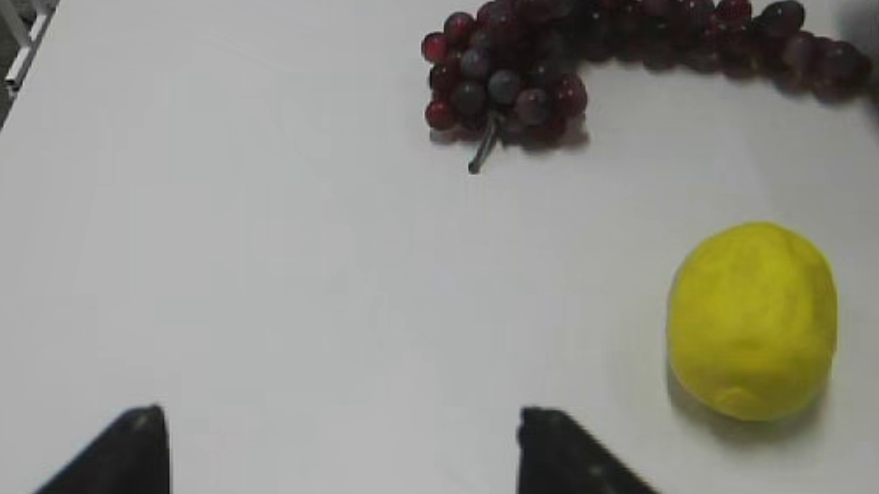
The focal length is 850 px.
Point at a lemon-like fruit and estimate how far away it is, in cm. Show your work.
Position in the image: (750, 322)
Endpoints: (752, 222), (752, 421)
Apparent size = 421 − 222 = 199 px
Actual size ≈ 7.6 cm
Depth = focal length × actual size ÷ apparent size = 850 × 7.6 ÷ 199 = 32.5 cm
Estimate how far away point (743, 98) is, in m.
0.457
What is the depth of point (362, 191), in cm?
45.4
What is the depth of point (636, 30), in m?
0.475
